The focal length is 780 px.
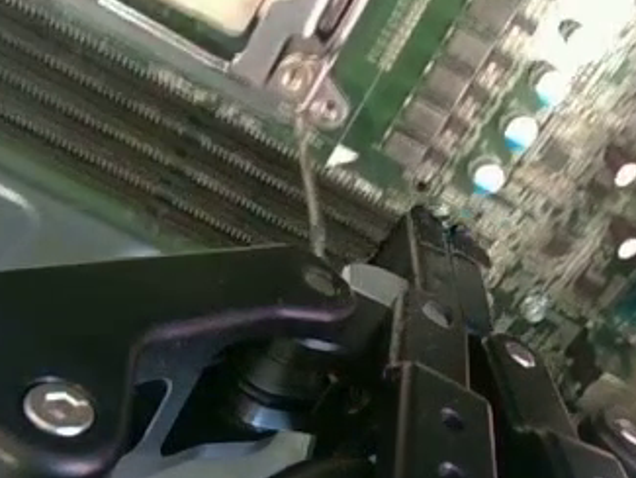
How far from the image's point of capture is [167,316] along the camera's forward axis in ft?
0.292

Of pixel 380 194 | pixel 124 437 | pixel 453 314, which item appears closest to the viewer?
pixel 124 437

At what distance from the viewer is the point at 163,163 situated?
221 mm

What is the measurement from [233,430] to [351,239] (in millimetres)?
122

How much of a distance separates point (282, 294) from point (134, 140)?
0.423ft

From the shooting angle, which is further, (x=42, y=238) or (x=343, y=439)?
(x=42, y=238)

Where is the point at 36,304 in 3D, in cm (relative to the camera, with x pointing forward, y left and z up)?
(8.2, 2.9, -0.7)

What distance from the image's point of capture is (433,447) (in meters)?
0.082

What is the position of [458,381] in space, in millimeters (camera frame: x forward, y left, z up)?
(104, -19, -19)

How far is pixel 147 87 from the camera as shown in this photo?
21.2 centimetres

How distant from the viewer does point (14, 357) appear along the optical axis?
0.073m

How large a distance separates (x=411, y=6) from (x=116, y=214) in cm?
10.2

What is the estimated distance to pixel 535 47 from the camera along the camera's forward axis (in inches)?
7.68

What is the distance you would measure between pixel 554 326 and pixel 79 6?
15.9 cm

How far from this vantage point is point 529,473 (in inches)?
3.74

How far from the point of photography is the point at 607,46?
19.3 cm

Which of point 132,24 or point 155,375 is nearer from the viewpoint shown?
point 155,375
